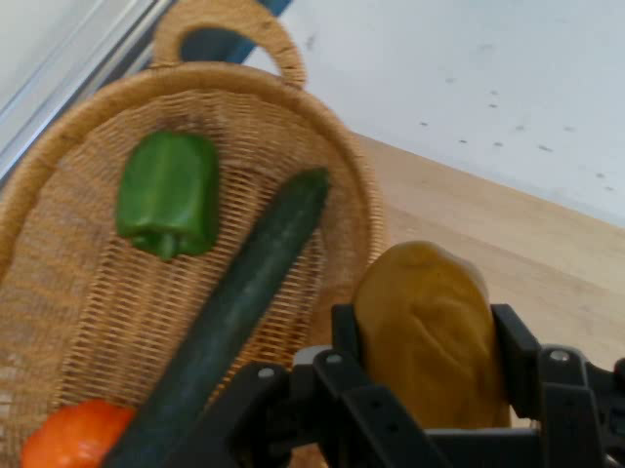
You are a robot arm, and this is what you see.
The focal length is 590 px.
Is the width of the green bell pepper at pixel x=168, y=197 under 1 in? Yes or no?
No.
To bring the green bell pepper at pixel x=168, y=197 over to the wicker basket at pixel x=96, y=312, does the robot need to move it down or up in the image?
down
